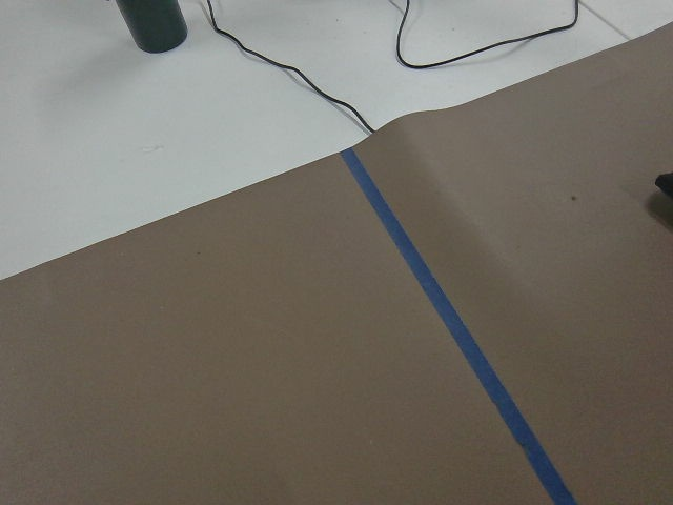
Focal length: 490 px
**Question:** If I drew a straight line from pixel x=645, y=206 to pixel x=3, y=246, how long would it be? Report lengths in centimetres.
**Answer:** ~56.2 centimetres

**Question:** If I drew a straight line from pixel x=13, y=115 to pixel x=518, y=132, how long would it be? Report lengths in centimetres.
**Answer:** ~58.4 centimetres

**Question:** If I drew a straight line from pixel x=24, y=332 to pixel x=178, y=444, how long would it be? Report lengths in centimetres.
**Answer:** ~13.5 centimetres

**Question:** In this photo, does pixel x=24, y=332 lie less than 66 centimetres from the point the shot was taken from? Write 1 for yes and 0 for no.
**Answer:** 1

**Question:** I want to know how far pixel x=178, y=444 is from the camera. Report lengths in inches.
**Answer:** ~10.7 inches

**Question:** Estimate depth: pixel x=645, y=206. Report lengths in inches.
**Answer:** ~12.9 inches

